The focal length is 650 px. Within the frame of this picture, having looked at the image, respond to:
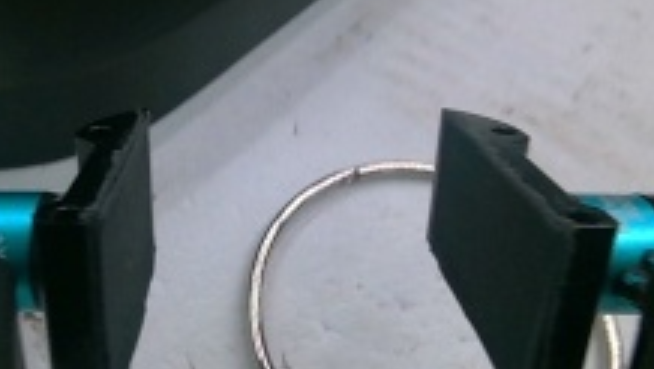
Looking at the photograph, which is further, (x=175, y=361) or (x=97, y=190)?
(x=175, y=361)

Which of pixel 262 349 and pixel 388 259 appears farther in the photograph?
pixel 388 259

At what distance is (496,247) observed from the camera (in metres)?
0.094

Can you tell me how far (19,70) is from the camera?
17.8cm

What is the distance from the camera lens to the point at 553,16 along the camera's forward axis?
24.1 cm

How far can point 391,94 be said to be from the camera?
0.202 meters

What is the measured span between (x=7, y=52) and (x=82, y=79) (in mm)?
53

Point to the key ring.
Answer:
(433,316)

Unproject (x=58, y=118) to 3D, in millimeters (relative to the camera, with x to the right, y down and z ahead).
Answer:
(-66, -16, 152)

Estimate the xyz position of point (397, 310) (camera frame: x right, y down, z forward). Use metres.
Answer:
(0.016, 0.030, 0.161)

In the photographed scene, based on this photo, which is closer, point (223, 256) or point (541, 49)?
point (223, 256)

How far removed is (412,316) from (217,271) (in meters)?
0.048

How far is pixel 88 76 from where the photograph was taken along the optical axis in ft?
0.482

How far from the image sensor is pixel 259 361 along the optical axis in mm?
145

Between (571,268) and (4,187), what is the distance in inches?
5.33

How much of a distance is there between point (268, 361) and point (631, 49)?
0.562 feet

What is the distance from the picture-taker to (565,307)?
0.081 m

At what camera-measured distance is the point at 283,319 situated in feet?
0.504
